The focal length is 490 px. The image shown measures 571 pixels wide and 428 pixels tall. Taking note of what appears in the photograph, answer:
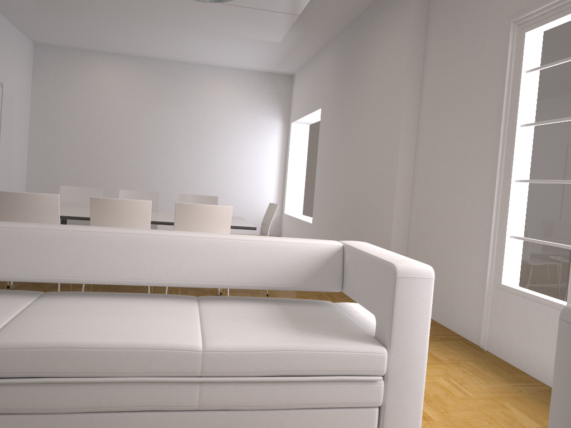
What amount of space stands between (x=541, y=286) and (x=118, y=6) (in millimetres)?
6019

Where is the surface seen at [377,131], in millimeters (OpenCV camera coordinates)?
(1070, -840, 5732)

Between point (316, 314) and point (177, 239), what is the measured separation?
0.78m

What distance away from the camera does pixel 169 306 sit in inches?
91.3

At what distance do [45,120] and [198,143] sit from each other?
2.99m

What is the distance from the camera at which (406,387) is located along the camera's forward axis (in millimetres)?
2039

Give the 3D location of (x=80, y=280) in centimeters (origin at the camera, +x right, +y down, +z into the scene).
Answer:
(-97, 36, 234)

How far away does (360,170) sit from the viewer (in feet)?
20.4

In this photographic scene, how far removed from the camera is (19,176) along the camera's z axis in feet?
30.6

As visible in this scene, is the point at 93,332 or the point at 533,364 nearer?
the point at 93,332

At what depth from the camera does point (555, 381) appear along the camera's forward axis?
1.56 metres

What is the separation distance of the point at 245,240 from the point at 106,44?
808cm

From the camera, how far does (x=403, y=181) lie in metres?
5.15

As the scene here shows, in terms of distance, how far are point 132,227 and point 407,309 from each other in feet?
8.79

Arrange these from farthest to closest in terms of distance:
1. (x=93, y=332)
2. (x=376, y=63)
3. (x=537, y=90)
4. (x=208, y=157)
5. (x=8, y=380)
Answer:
1. (x=208, y=157)
2. (x=376, y=63)
3. (x=537, y=90)
4. (x=93, y=332)
5. (x=8, y=380)

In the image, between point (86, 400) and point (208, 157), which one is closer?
point (86, 400)

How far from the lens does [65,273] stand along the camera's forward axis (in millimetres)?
2325

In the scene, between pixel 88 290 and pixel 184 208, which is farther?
pixel 88 290

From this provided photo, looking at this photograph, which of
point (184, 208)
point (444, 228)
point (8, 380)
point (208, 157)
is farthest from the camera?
point (208, 157)

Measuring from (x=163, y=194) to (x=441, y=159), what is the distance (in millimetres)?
6926

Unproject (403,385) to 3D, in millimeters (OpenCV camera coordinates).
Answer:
(486, 749, 2038)

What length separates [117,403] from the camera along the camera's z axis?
1.81 meters

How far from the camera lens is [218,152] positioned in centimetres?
1046
